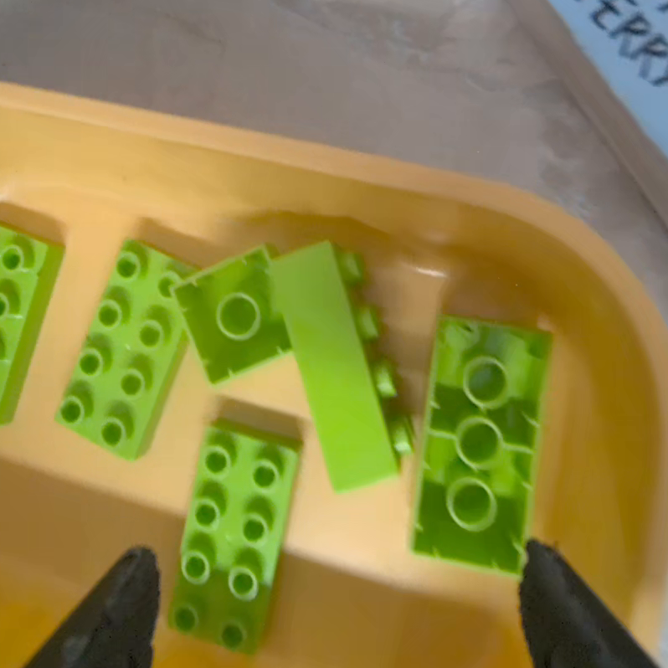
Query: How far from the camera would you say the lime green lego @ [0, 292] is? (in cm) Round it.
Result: 20 cm from the camera.
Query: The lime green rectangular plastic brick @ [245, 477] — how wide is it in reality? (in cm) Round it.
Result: Somewhere near 3 cm.
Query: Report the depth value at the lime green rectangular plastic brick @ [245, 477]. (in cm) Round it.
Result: About 19 cm.
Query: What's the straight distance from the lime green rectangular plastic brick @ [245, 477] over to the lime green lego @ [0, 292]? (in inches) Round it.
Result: Roughly 4 in.
